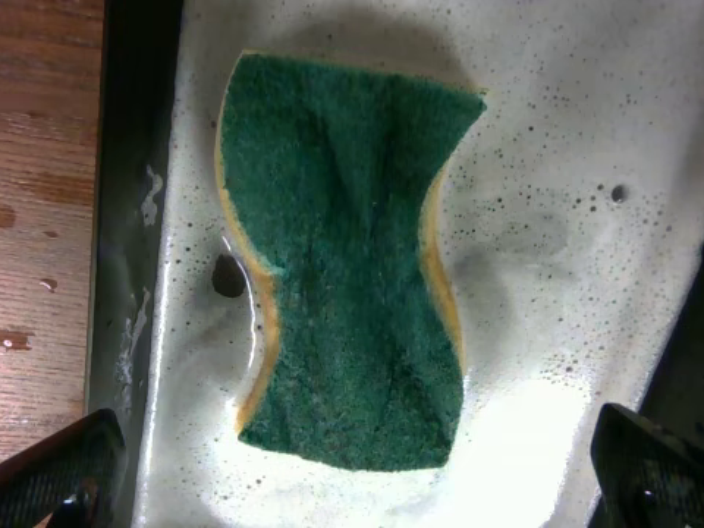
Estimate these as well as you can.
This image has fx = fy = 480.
farther from camera (the surface at 308,134 vs the surface at 211,242): the surface at 211,242
Distance (the surface at 313,112, the surface at 308,134): 0.5 centimetres
distance camera to the surface at 145,90: 13.8 centimetres
